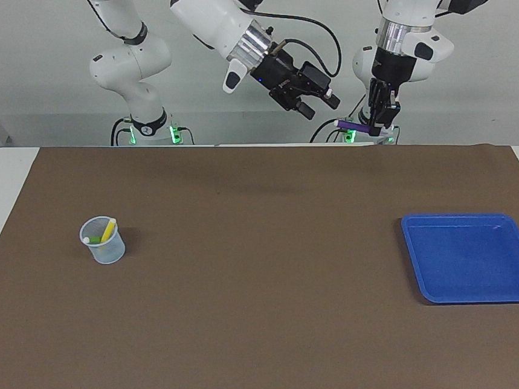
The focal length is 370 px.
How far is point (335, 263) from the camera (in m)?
0.994
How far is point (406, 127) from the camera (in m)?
2.037
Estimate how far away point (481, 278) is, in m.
0.972
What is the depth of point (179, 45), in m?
1.602
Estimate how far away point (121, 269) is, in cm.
97.2
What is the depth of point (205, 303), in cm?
92.2
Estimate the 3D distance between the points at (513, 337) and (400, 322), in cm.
26.7
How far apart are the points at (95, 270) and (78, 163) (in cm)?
40.7
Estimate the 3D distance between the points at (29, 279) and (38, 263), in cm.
4.9
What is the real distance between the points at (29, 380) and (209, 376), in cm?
39.4
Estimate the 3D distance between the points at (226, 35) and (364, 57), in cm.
62.7
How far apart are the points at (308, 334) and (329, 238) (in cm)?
28.2
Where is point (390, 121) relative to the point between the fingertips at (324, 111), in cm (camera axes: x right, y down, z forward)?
12.2, 2.9, -3.4
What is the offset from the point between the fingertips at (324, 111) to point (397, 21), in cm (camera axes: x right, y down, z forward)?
9.7, -10.7, -14.7
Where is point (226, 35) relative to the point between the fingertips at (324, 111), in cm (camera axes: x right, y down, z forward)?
-18.9, -9.9, -11.6
